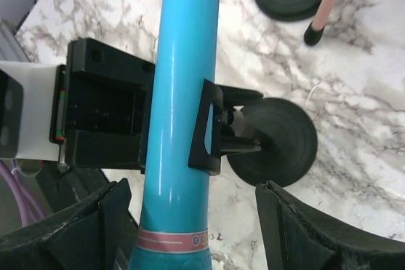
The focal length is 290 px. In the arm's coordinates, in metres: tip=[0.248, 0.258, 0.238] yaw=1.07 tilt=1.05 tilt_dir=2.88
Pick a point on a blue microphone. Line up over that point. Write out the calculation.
Blue microphone: pixel (182, 104)
Going straight down, the gripper lands at: (193, 186)
Offset right in the picture: about 0.003 m
Offset up in the picture: about 0.039 m
Picture right, in the arm's axes = (cos(yaw), sin(yaw)) = (cos(1.07), sin(1.07)) = (0.480, 0.877)
Picture up, in the arm's axes = (-sin(yaw), cos(yaw)) = (-0.877, 0.480)
Move = offset right * picture right + offset up * picture up = 0.003 * (0.480, 0.877) + 0.039 * (-0.877, 0.480) = (-0.033, 0.021) m
Target = tip + move = (0.248, 0.258) + (-0.033, 0.021) = (0.215, 0.279) m
Length of the move = sqrt((-0.033)^2 + 0.021^2) = 0.039 m
Lined up before moving (within 0.02 m)? 0.039 >= 0.02, so no
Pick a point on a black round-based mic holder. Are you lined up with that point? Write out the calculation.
Black round-based mic holder: pixel (275, 150)
Going straight down, the gripper lands at: (193, 186)
Offset right in the picture: about 0.008 m
Offset up in the picture: about 0.042 m
Picture right, in the arm's axes = (cos(yaw), sin(yaw)) = (cos(1.07), sin(1.07)) = (0.480, 0.877)
Picture up, in the arm's axes = (-sin(yaw), cos(yaw)) = (-0.877, 0.480)
Move = offset right * picture right + offset up * picture up = 0.008 * (0.480, 0.877) + 0.042 * (-0.877, 0.480) = (-0.033, 0.027) m
Target = tip + move = (0.248, 0.258) + (-0.033, 0.027) = (0.215, 0.285) m
Length of the move = sqrt((-0.033)^2 + 0.027^2) = 0.043 m
Lined up (within 0.02 m)? 0.043 >= 0.02, so no
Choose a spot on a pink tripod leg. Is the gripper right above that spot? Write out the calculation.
Pink tripod leg: pixel (326, 2)
Going straight down, the gripper lands at: (193, 186)
Offset right in the picture: about 0.075 m
Offset up in the picture: about 0.184 m
Picture right, in the arm's axes = (cos(yaw), sin(yaw)) = (cos(1.07), sin(1.07)) = (0.480, 0.877)
Picture up, in the arm's axes = (-sin(yaw), cos(yaw)) = (-0.877, 0.480)
Move = offset right * picture right + offset up * picture up = 0.075 * (0.480, 0.877) + 0.184 * (-0.877, 0.480) = (-0.125, 0.154) m
Target = tip + move = (0.248, 0.258) + (-0.125, 0.154) = (0.123, 0.412) m
Length of the move = sqrt((-0.125)^2 + 0.154^2) = 0.198 m
Lined up (within 0.02 m)? 0.198 >= 0.02, so no
